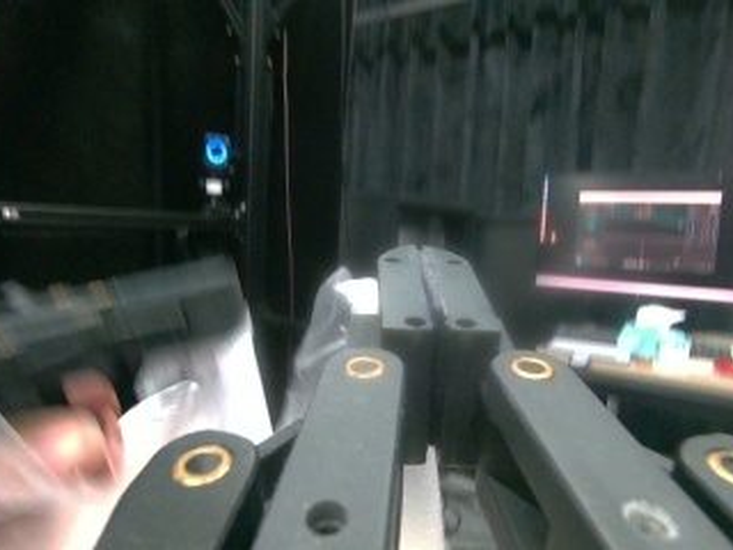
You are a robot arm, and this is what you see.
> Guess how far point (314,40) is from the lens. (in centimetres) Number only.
146.3
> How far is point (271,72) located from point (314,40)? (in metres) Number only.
0.161
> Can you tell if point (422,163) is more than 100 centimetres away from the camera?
Yes.
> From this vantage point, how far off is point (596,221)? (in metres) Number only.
1.476
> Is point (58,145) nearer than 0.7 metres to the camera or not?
No.
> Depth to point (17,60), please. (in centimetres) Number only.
113.7
